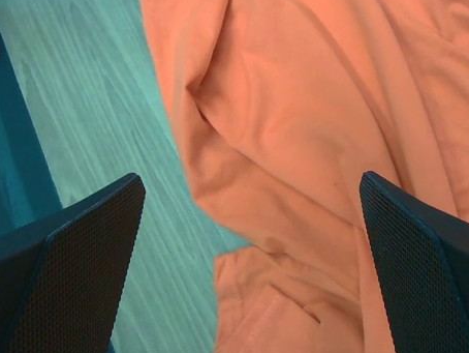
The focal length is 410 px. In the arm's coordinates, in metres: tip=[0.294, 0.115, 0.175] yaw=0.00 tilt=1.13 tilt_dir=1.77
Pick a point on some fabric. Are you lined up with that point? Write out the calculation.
Fabric: at (332, 41)
Where the gripper would land if lowered straight down: (343, 200)
Error right in the picture ≈ -0.002 m
Error up in the picture ≈ 0.122 m
Picture right, in the arm's axes = (cos(yaw), sin(yaw)) = (cos(0.00), sin(0.00)) = (1.000, 0.000)
Picture up, in the arm's axes = (-sin(yaw), cos(yaw)) = (0.000, 1.000)
Move = error right × picture right + error up × picture up = -0.002 × (1.000, 0.000) + 0.122 × (0.000, 1.000) = (-0.002, 0.122) m
Target = tip + move = (0.294, 0.115) + (-0.002, 0.122) = (0.292, 0.237) m
Distance to move = √((-0.002)² + 0.122²) = 0.122 m
Lined up (within 0.02 m)? 0.122 ≥ 0.02, so no
